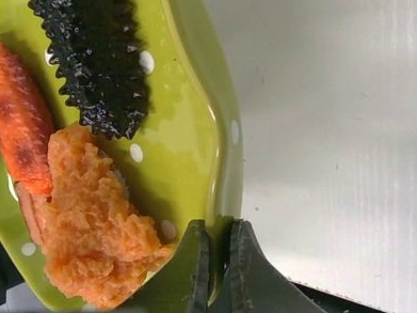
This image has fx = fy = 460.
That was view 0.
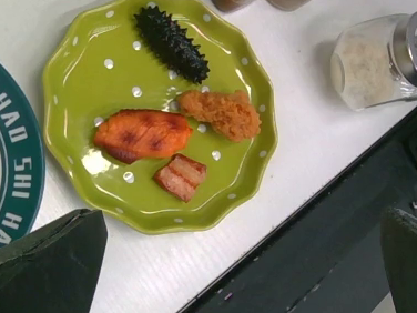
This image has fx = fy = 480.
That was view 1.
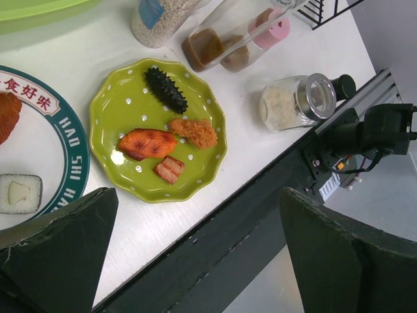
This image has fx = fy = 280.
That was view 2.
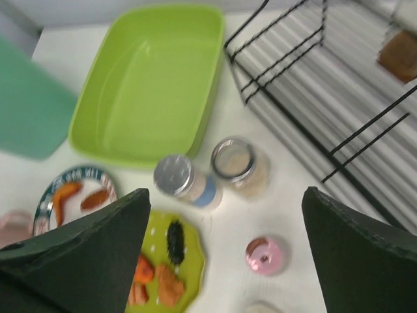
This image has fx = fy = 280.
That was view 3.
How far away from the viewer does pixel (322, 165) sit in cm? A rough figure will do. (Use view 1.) I'd say 47 cm.
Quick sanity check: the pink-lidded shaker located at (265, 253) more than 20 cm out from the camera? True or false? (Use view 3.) True
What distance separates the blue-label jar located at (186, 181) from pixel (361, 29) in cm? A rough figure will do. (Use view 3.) Around 46 cm, point to point.
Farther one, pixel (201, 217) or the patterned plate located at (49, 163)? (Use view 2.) My answer is pixel (201, 217).
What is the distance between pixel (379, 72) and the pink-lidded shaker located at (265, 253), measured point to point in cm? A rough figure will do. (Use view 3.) About 39 cm.
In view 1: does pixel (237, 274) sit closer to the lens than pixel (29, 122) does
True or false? False
